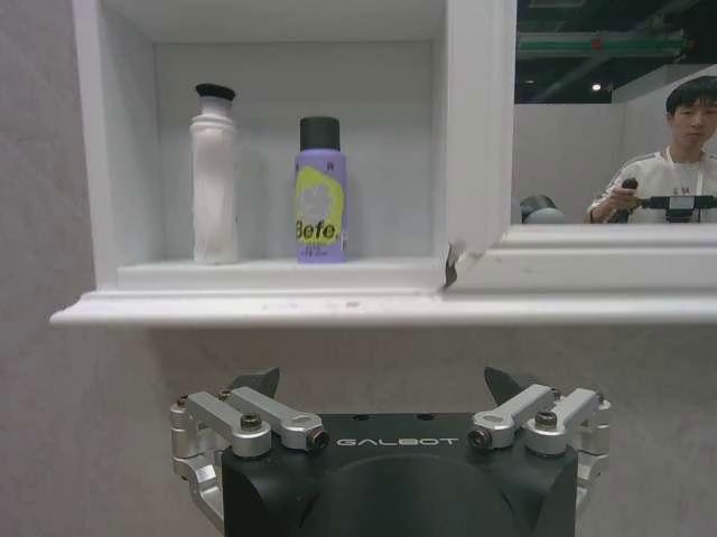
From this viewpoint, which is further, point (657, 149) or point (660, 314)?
point (657, 149)

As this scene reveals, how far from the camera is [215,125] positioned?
0.356m

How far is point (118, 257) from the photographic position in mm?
354

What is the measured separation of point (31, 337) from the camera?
465 mm

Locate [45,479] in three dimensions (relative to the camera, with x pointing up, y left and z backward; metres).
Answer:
(-0.230, 0.349, -0.485)

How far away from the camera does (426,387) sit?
465 mm

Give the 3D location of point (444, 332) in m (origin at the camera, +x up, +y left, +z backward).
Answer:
(-0.062, -0.088, -0.458)

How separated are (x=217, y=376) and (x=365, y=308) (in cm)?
22.0

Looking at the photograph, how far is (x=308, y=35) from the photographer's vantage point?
402 mm

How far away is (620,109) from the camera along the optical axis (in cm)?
37.3

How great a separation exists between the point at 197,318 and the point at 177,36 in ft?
0.874

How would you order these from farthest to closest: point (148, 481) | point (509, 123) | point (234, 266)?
point (148, 481)
point (234, 266)
point (509, 123)

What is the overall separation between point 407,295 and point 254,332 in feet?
0.633

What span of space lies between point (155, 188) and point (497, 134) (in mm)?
311

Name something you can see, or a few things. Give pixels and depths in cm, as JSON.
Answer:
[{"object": "purple bottle", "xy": [322, 189], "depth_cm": 36.5}, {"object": "white bottle", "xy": [213, 173], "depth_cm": 36.0}]

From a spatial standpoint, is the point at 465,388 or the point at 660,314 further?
the point at 465,388

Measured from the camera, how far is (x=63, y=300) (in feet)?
1.507

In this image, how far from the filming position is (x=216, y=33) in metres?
0.396
